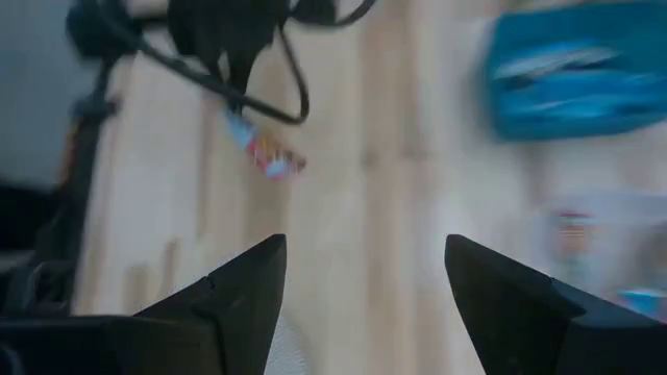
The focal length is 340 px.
L/R offset from the fingertips to the blue bin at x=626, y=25 (m; use signs: + is right) ... +0.304
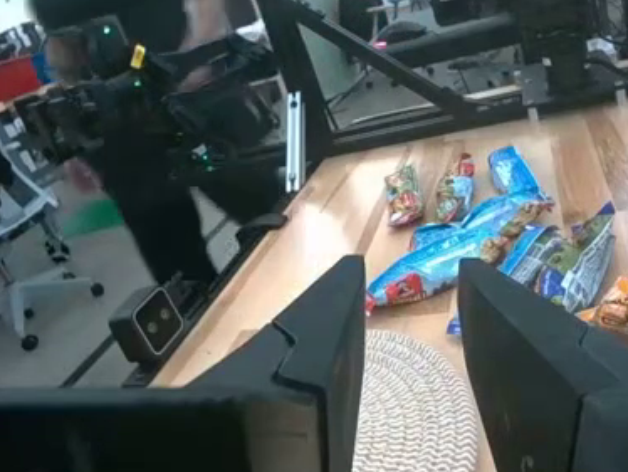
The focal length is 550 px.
L/R offset from the fingertips to the white woven disc (m; use signs: + is right) ... +0.019
